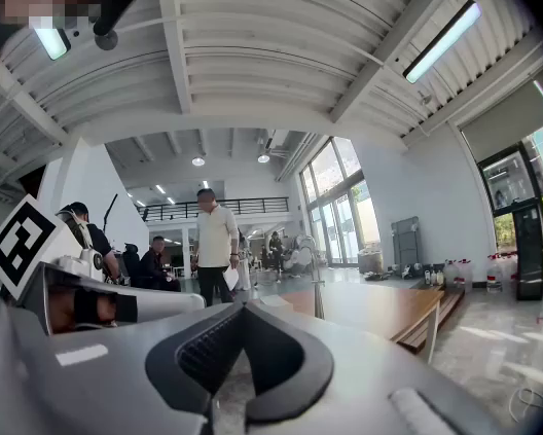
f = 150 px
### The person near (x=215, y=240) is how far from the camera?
62.3 in.

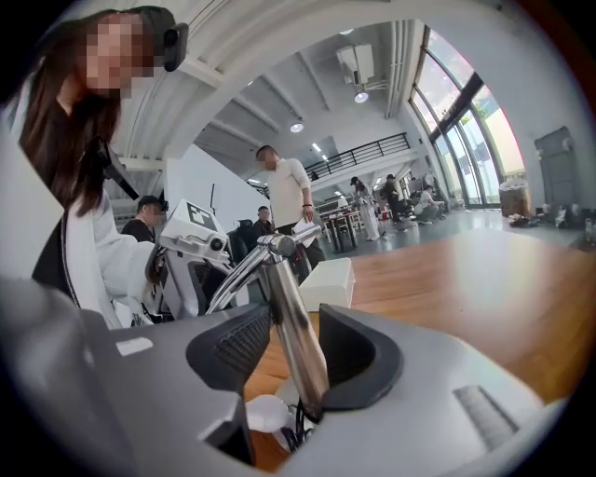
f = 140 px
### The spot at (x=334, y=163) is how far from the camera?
260.3 in.

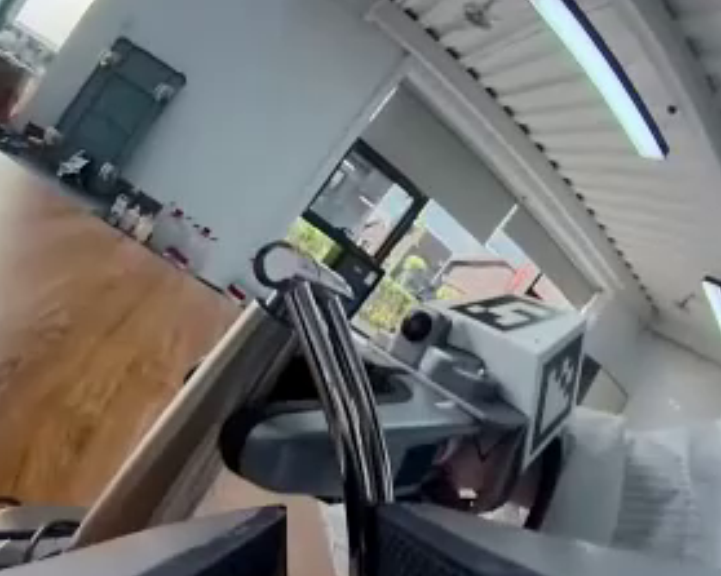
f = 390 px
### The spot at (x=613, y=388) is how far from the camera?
172.4 in.

